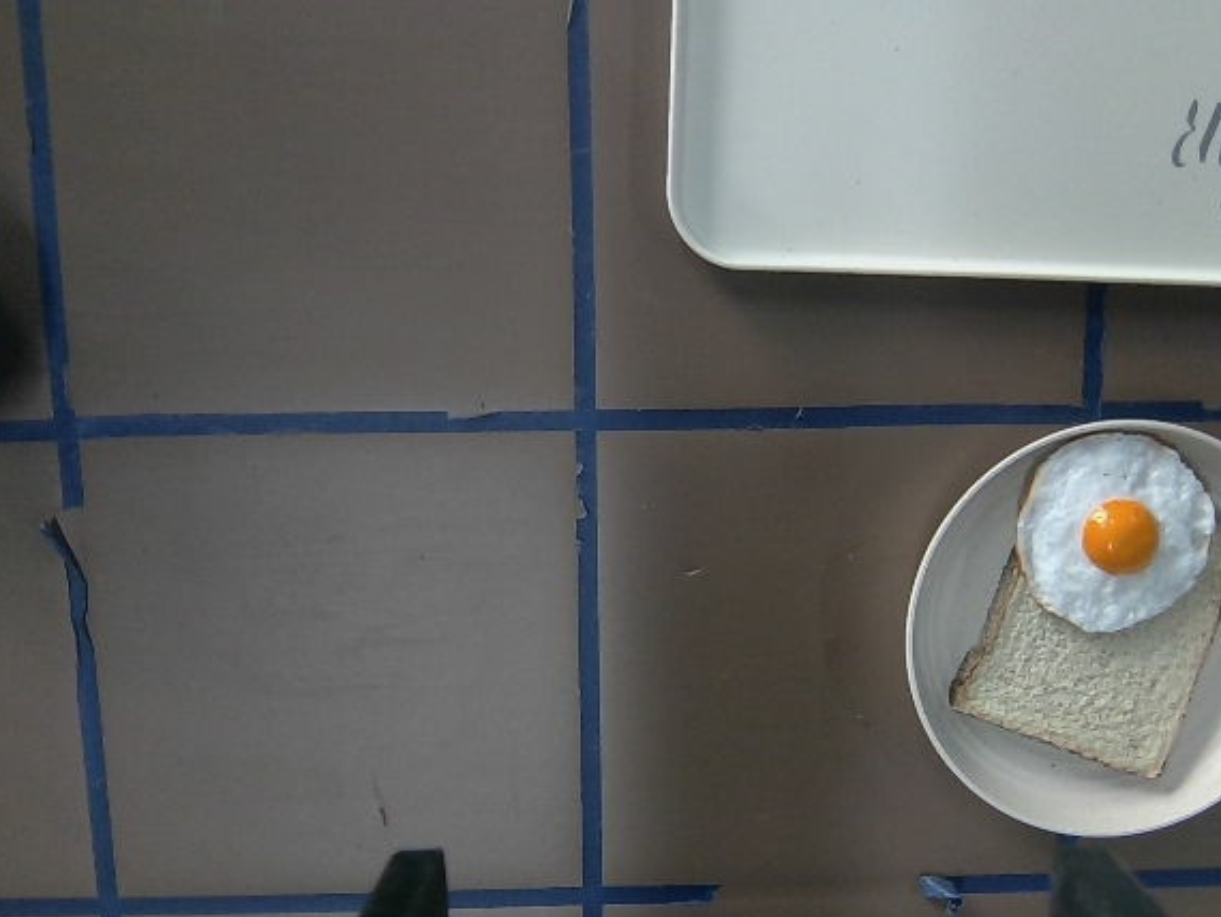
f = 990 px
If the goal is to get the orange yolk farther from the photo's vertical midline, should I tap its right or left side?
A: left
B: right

A: left

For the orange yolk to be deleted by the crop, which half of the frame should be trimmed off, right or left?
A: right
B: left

A: right

